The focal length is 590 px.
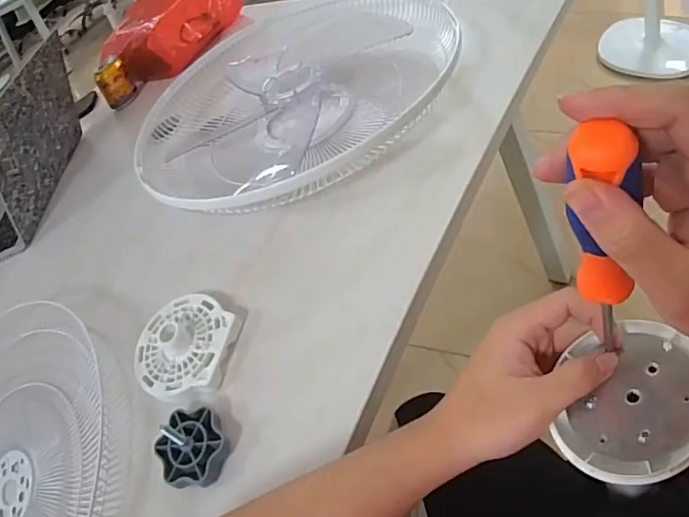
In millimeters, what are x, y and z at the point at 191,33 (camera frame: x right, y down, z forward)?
(-322, -416, 1053)

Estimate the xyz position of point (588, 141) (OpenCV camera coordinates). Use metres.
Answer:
(0.088, -0.044, 0.199)

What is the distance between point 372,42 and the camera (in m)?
0.805

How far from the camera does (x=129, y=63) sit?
3.582 ft

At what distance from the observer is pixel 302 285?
585mm

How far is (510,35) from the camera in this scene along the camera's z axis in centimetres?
75.0

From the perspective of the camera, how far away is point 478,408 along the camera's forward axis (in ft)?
1.098

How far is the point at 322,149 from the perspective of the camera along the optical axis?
689mm

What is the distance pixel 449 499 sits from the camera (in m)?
0.578

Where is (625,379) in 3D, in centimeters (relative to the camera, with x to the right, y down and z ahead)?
(16.7, 7.6, 32.1)

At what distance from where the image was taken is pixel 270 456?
476 mm

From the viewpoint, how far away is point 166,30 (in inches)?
41.44
